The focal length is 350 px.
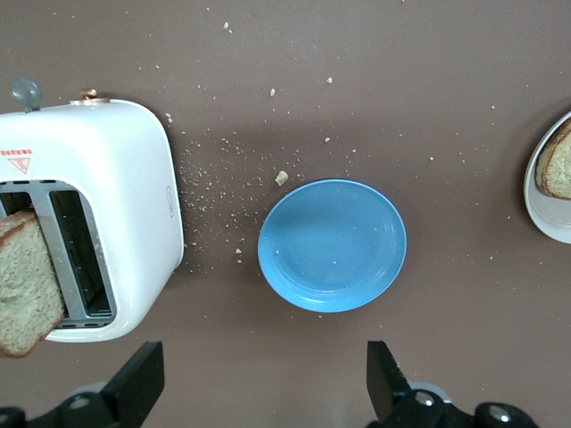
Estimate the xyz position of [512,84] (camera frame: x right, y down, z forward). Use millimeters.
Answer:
(265, -158, 405)

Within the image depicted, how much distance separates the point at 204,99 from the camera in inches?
16.06

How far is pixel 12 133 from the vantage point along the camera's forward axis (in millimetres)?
264

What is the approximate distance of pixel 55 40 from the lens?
0.382 m

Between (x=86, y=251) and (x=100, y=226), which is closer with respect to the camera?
(x=100, y=226)

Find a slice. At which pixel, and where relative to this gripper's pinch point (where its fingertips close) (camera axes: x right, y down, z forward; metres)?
[26,285], offset (-0.210, -0.005, 0.124)

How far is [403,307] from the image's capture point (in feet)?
1.720

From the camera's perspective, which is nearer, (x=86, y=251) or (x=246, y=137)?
(x=86, y=251)

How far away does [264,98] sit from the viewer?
408mm

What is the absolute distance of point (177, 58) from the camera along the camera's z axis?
391 mm

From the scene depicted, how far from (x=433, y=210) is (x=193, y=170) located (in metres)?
0.322

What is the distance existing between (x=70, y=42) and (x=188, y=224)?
24.7 centimetres

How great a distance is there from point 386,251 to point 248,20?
332 mm

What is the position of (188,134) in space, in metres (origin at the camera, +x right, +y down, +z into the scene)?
(-0.122, -0.102, 0.423)

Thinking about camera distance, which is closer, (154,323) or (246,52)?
(246,52)

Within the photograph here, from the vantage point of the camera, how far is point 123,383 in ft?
0.377

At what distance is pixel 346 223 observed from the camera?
0.463 metres

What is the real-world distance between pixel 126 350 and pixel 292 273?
0.303m
